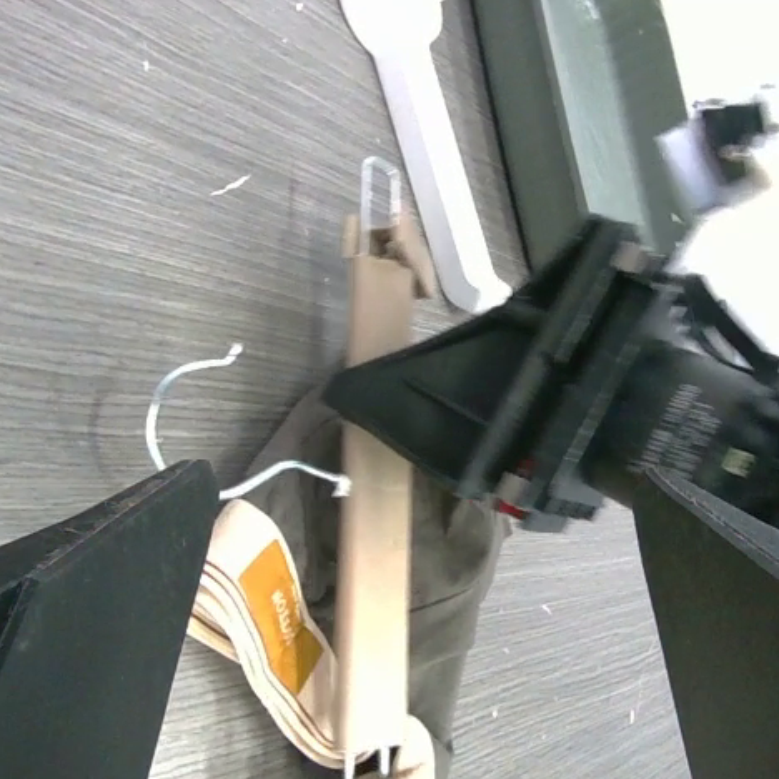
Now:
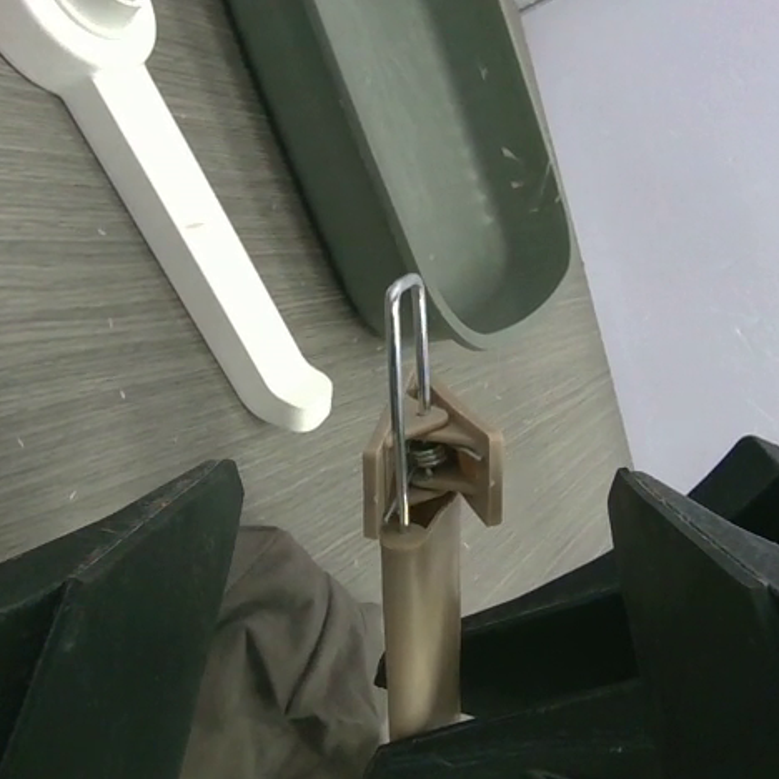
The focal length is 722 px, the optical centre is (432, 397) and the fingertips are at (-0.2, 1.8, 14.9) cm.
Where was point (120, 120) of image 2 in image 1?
[407, 73]
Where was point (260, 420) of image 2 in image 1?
[453, 305]
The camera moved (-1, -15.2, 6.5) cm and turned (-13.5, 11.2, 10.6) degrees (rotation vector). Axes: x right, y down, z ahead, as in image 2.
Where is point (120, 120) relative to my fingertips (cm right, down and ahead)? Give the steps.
Match in image 1: (407, 73)
Lens distortion: small
Corrected for the turn = (407, 73) rotated by (13.5, -11.2, -10.6) degrees = (158, -151)
Disparity in y = -151 − 120 = -271 px
Pixels from centre = -151 − 397 = -548 px
Depth = (focal length × move down − pixels from centre × move ahead) / disparity = (722 × (-15.2) − (-548) × 6.5) / (-271) = (-10974.4 − (-3562)) / (-271) = -7412.4 / (-271) = 27.4 cm
Right of the camera ≈ -12.0 cm
Down from the camera ≈ -10.7 cm
From the fingertips = (right, down, depth) − fingertips = (-12.0, -10.7, 27.4) − (-0.2, 1.8, 14.9) = (-11.8, -12.5, 12.5) cm
If I closed now, would that point be between the fingertips? no
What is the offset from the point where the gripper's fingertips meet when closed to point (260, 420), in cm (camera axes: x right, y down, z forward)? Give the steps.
Match in image 1: (453, 305)
Lens distortion: small
Corrected for the turn = (453, 305) rotated by (13.5, -11.2, -10.6) degrees = (272, 132)
Disparity in y = 132 − 420 = -288 px
Pixels from centre = 132 − 397 = -265 px
Depth = (focal length × move down − pixels from centre × move ahead) / disparity = (722 × (-15.2) − (-265) × 6.5) / (-288) = (-10974.4 − (-1722.5)) / (-288) = -9251.9 / (-288) = 32.1 cm
Right of the camera = (x − centre x) × depth / focal length = (260 − 432) × 32.1 / 722 = -7.6 cm
Down from the camera = (y − centre y) × depth / focal length = (420 − 397) × 32.1 / 722 = 1.0 cm
From the fingertips = (right, down, depth) − fingertips = (-7.6, 1.0, 32.1) − (-0.2, 1.8, 14.9) = (-7.4, -0.8, 17.2) cm
If I closed now, would that point be between the fingertips? no
